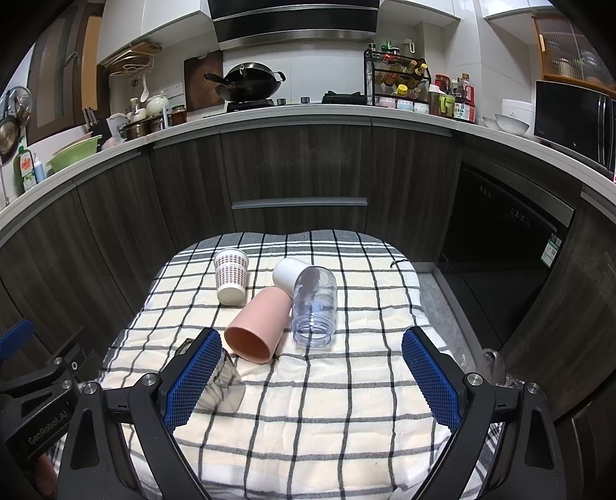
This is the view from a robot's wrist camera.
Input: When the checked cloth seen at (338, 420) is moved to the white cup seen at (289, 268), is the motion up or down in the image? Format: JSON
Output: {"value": "up"}
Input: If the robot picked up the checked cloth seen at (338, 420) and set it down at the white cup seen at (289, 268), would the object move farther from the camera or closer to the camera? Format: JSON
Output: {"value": "farther"}
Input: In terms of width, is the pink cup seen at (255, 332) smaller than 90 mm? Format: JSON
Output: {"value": true}
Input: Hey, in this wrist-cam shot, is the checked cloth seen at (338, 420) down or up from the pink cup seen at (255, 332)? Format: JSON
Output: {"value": "down"}
